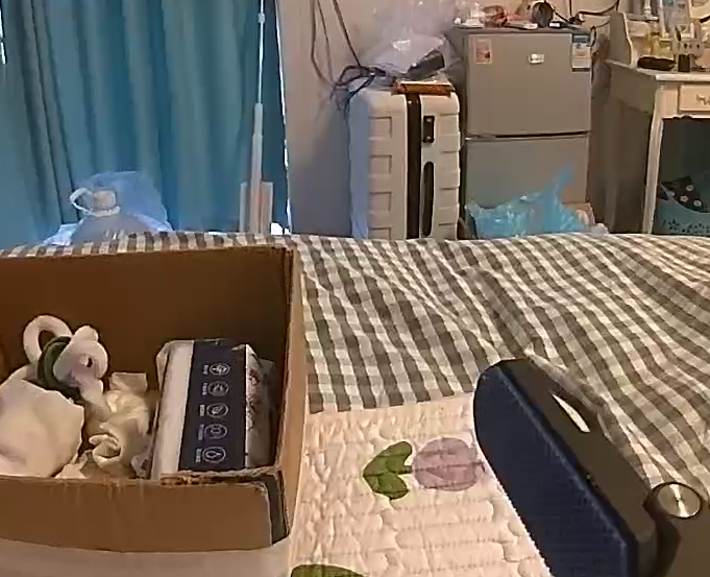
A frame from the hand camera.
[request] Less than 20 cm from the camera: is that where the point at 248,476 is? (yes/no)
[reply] No
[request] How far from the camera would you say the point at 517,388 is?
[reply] 10.3 cm
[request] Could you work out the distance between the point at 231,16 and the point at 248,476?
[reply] 203.7 cm
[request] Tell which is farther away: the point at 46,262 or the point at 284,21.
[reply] The point at 284,21
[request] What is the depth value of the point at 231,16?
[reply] 199.0 cm
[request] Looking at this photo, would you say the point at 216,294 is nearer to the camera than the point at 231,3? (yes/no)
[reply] Yes
